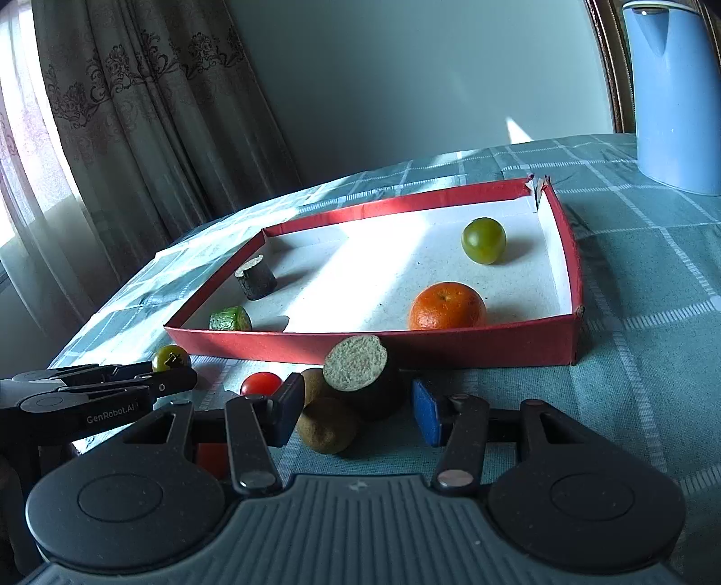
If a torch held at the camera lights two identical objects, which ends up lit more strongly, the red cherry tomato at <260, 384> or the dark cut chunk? The red cherry tomato
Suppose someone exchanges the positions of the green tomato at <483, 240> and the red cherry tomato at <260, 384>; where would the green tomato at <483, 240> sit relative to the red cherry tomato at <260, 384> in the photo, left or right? Left
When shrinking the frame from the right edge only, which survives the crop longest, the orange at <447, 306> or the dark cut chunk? The dark cut chunk
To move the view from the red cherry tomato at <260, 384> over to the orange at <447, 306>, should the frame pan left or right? Right
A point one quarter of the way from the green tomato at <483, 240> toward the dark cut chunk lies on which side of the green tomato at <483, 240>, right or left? Left
